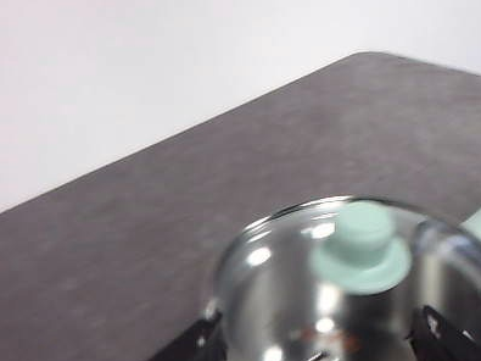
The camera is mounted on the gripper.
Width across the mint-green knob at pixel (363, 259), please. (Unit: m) approx. 0.042 metres
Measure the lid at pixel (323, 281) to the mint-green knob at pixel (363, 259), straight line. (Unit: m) approx. 0.024 metres
